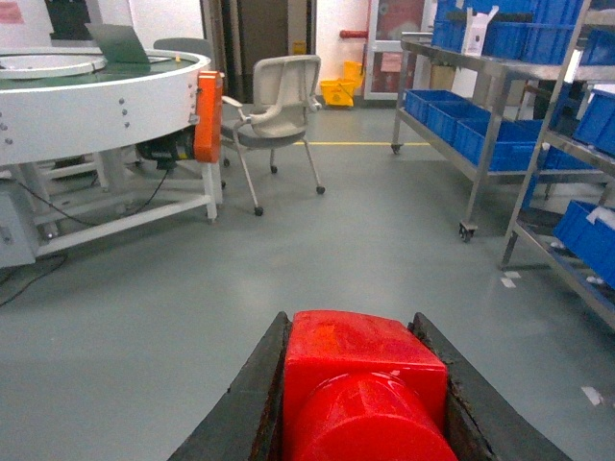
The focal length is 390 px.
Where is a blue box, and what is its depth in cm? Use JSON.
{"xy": [513, 149], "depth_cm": 191.3}
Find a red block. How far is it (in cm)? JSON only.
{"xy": [366, 386], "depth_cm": 7.0}
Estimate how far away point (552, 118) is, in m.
1.524
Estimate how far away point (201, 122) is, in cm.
185.0
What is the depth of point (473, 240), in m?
2.142
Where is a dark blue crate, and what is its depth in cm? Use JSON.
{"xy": [597, 127], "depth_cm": 138.5}
